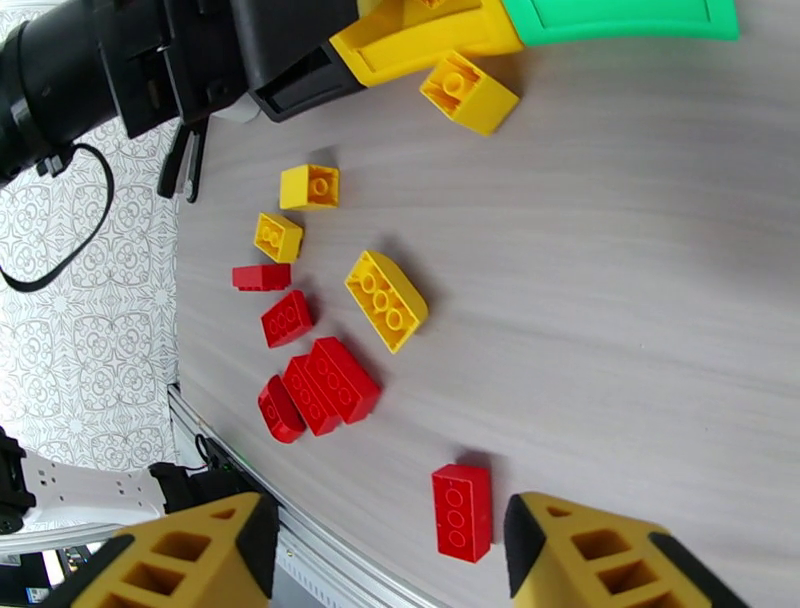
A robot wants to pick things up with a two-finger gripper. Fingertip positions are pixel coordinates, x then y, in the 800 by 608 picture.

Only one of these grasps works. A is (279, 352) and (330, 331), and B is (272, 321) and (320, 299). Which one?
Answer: B

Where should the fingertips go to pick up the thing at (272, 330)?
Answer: [[282, 349], [311, 284]]

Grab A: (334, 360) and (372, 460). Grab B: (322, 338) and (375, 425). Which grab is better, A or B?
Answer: B

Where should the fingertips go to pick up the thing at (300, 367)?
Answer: [[336, 443], [372, 370]]

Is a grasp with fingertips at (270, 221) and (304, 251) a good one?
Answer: Yes

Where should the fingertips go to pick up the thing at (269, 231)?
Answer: [[272, 202], [308, 265]]

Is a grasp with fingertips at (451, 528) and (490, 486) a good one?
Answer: No

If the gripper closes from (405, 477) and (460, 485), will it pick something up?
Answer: No

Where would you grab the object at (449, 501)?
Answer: [[431, 508], [513, 511]]

